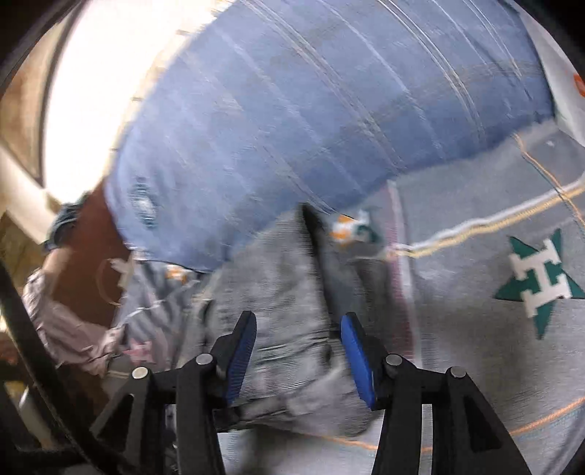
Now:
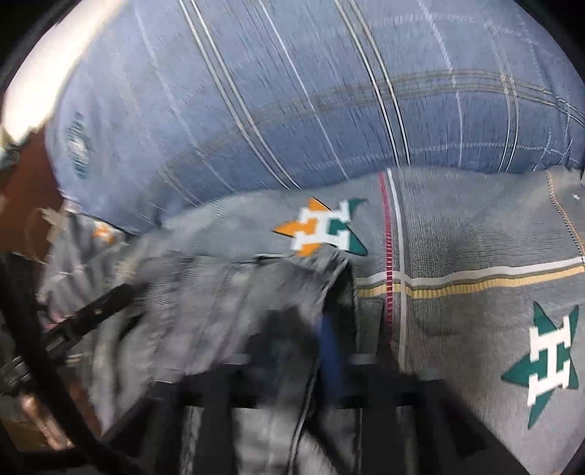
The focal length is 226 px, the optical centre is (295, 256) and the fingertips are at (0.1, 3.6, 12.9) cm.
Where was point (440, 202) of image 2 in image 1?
[431, 190]
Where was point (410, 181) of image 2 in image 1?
[407, 184]
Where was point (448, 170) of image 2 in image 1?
[436, 166]
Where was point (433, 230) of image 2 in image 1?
[425, 210]
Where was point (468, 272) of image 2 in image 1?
[451, 230]
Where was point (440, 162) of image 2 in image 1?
[428, 161]
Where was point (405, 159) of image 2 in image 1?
[401, 169]
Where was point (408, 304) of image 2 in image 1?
[410, 261]
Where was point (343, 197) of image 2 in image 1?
[364, 209]
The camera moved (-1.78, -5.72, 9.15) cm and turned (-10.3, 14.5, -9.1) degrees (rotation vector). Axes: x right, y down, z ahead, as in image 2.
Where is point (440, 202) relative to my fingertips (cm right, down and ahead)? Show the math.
Same point in image 1: (431, 190)
Lens distortion: significant, but it mostly cancels in the depth
Without the rotation = (431, 190) rotated by (10.3, -14.5, 9.1) degrees = (379, 171)
Disparity in x = 379 - 440 = -61 px
Pixels from centre = 379 - 295 = 84 px
Depth = (focal length * move right - pixels from centre * move ahead) / disparity = (226 * (-1.78) - 84 * 9.15) / (-61) = (-402.28 - 768.6) / (-61) = -1170.88 / (-61) = 19.2 cm
Right of the camera ~ 14.9 cm
Down from the camera ~ -5.6 cm
From the fingertips = (right, down, depth) - fingertips = (14.9, -5.6, 19.2) - (0.1, 3.6, 12.9) = (14.8, -9.2, 6.3) cm
Would closing now pinch that exact spot? no
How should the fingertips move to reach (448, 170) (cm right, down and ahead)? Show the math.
Same point in image 1: (436, 166)
Lens distortion: significant, but it mostly cancels in the depth
Without the rotation = (436, 166) rotated by (10.3, -14.5, 9.1) degrees = (388, 149)
Disparity in x = 388 - 448 = -60 px
Pixels from centre = 388 - 295 = 93 px
Depth = (focal length * move right - pixels from centre * move ahead) / disparity = (226 * (-1.78) - 93 * 9.15) / (-60) = (-402.28 - 850.95) / (-60) = -1253.23 / (-60) = 20.9 cm
Right of the camera ~ 18.2 cm
Down from the camera ~ -10.2 cm
From the fingertips = (right, down, depth) - fingertips = (18.2, -10.2, 20.9) - (0.1, 3.6, 12.9) = (18.1, -13.8, 8.0) cm
Would closing now pinch that exact spot? no
